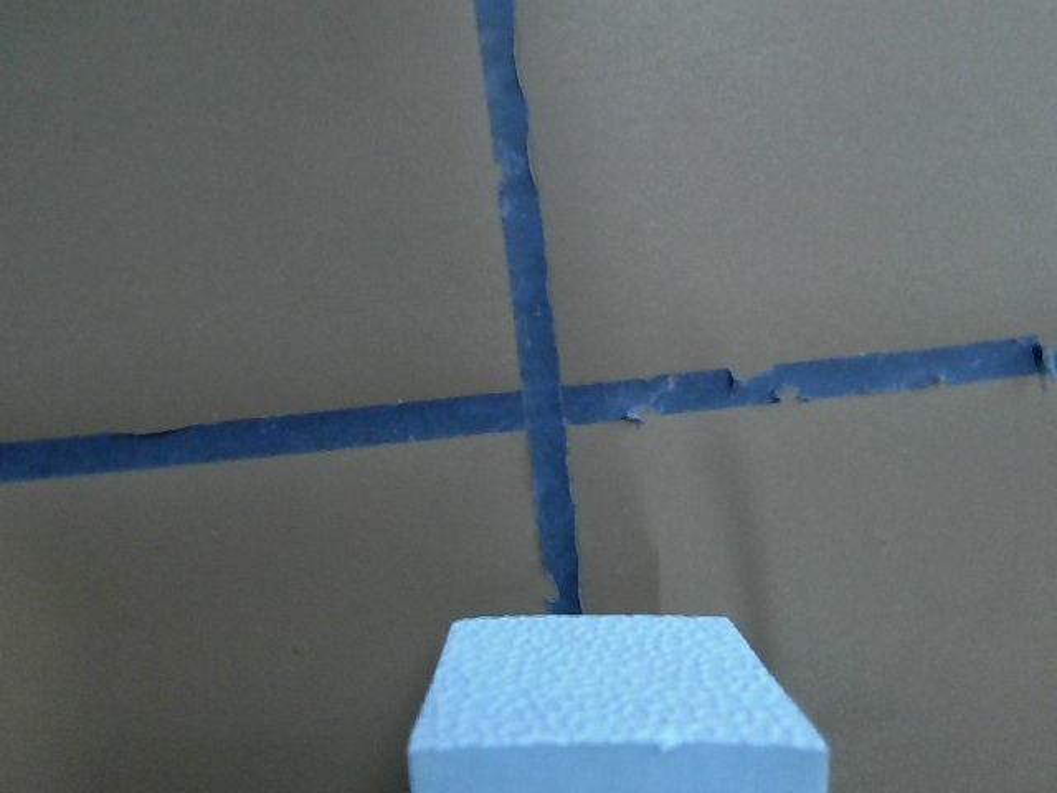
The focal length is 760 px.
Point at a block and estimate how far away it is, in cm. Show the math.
Location: (639, 702)
Opposite edges: (425, 703), (793, 703)
Apparent size = 793 - 425 = 368 px
Actual size ≈ 5.7 cm
Depth = focal length · actual size / apparent size = 760 · 5.7 / 368 = 11.8 cm
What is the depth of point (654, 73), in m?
0.190
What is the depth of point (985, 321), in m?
0.191
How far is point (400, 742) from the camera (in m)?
0.187
